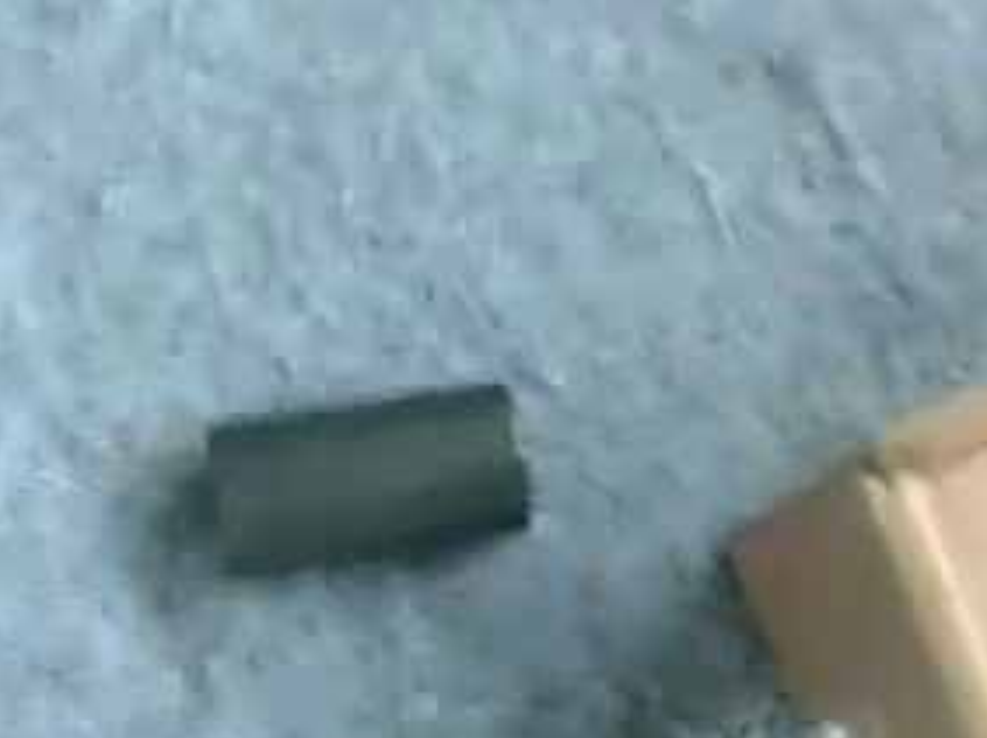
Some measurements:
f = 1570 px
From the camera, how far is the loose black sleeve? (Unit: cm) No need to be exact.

17

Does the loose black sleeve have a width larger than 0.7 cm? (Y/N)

Y

